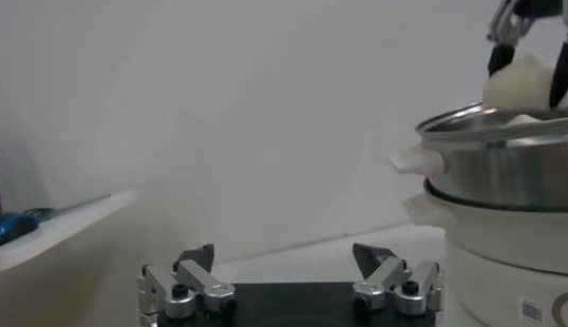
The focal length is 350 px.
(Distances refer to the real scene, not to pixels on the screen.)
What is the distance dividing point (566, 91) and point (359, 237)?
44.1 centimetres

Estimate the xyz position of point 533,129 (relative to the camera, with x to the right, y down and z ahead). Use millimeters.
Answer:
(193, -26, 277)

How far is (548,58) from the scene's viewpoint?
66.0 centimetres

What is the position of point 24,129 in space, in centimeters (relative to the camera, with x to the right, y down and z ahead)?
(-59.1, -7.8, 75.6)

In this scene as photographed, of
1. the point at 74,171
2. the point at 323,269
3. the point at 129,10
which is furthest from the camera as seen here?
the point at 74,171

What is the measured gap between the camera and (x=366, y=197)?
72.1 cm

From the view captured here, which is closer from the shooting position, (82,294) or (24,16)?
(24,16)

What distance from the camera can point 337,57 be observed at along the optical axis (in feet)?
2.25

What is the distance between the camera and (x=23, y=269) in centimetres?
81.4

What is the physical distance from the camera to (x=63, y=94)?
2.416 feet

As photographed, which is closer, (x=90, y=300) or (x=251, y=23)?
(x=251, y=23)

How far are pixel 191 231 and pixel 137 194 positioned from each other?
14.6 cm

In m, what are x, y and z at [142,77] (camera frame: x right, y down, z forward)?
(-0.300, -0.181, 0.718)

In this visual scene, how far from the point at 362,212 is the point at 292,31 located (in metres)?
0.39

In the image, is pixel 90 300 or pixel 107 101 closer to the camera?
pixel 107 101

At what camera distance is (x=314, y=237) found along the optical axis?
74.1 centimetres

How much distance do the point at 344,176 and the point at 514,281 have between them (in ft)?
1.35

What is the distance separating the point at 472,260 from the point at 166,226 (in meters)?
0.61

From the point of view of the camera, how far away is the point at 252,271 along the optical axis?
671 millimetres

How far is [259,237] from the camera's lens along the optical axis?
2.463 ft

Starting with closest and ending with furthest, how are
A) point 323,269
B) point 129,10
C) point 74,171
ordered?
point 323,269 → point 129,10 → point 74,171

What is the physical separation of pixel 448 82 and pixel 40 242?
0.71 meters

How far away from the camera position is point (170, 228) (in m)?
0.76
